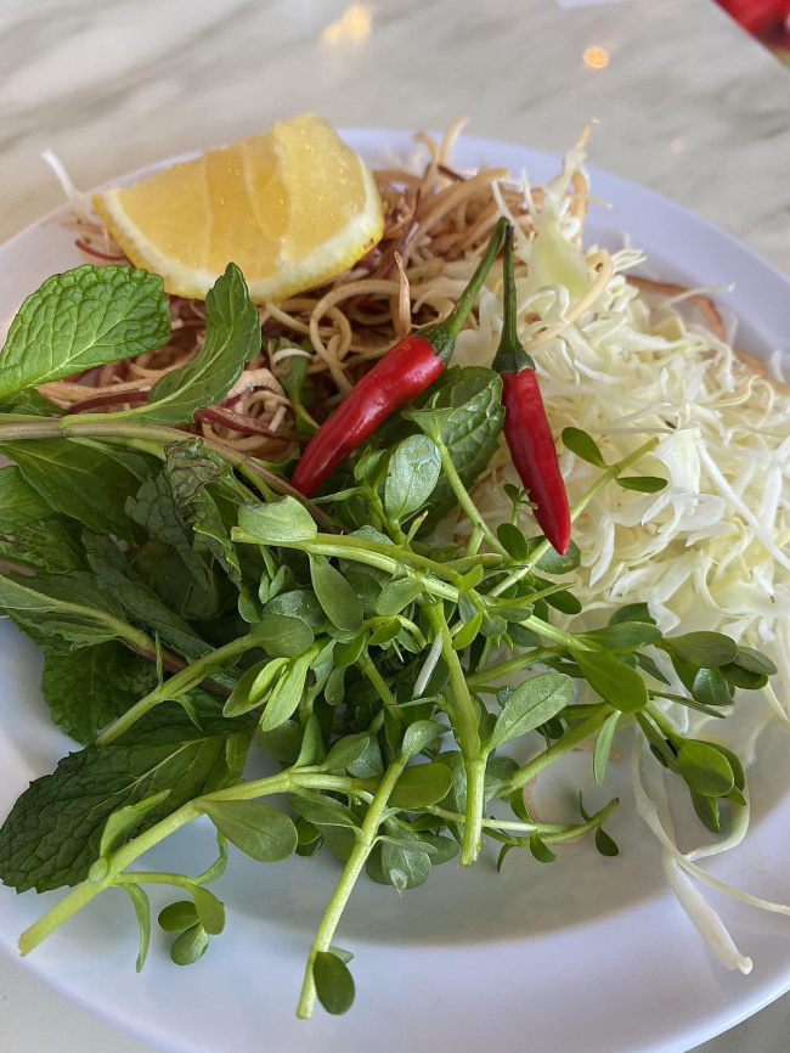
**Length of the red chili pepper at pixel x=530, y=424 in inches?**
Approx. 2.5 in

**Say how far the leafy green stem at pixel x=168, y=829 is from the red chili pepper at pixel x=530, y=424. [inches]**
Approx. 4.0 in

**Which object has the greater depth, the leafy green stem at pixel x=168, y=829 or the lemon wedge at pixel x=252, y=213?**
The lemon wedge

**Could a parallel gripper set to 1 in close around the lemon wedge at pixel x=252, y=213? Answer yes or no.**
No

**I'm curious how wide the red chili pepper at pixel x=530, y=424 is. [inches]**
Approx. 0.3 in

